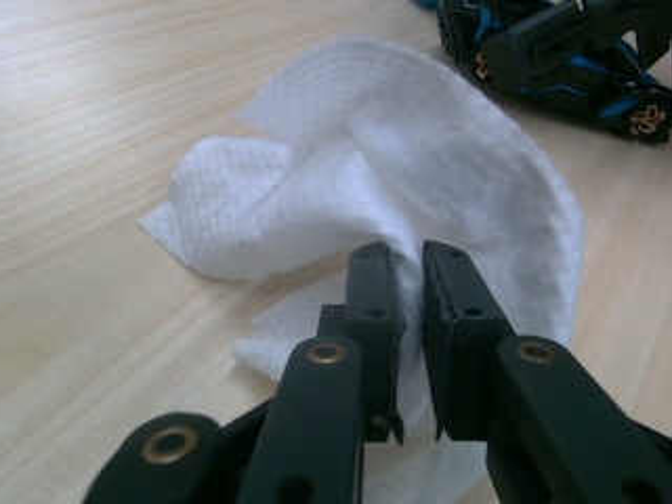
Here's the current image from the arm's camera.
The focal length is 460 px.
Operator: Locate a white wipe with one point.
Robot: [410, 158]
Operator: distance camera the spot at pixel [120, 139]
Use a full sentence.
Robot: The estimated depth of the spot at pixel [120, 139] from the camera is 16.5cm.
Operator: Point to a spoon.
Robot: There isn't a spoon in this view.
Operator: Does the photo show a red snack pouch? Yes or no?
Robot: no
